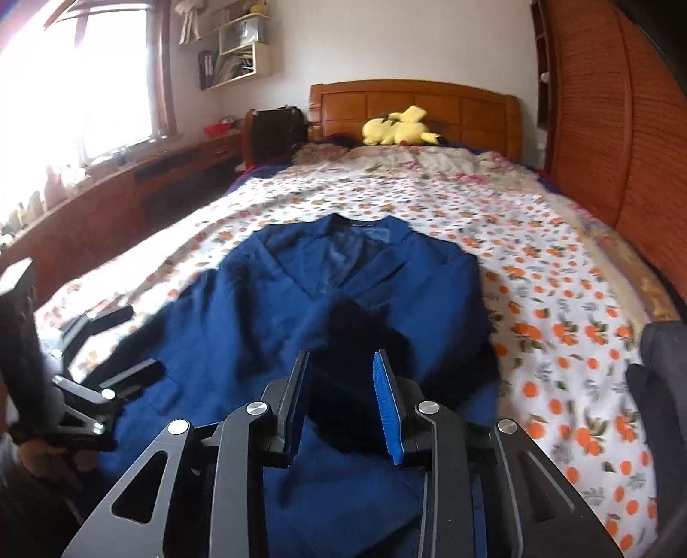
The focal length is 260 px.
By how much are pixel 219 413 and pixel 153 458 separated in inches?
7.40

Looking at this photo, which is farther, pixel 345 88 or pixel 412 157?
pixel 345 88

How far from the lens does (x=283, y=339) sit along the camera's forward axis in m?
0.301

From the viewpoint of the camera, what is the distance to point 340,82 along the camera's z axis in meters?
1.441

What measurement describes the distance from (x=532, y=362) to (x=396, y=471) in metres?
0.218

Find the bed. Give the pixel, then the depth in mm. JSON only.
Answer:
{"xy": [558, 275], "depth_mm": 379}

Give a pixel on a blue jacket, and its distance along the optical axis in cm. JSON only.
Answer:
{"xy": [326, 309], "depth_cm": 23.7}

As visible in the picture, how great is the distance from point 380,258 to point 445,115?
1.536 m

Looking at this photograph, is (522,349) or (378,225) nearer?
(522,349)

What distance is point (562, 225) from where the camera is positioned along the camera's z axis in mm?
494

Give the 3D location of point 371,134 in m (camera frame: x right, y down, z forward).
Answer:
(0.165, -0.958, 1.400)

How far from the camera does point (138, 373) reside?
0.131 m

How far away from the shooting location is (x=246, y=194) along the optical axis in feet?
3.036

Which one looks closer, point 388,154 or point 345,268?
point 345,268

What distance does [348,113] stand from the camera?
59.89 inches

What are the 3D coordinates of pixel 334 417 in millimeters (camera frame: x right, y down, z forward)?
(-7, 93, 181)

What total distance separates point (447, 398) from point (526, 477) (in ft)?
0.617

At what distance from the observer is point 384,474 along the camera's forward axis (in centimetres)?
15.8

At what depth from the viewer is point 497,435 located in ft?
0.196
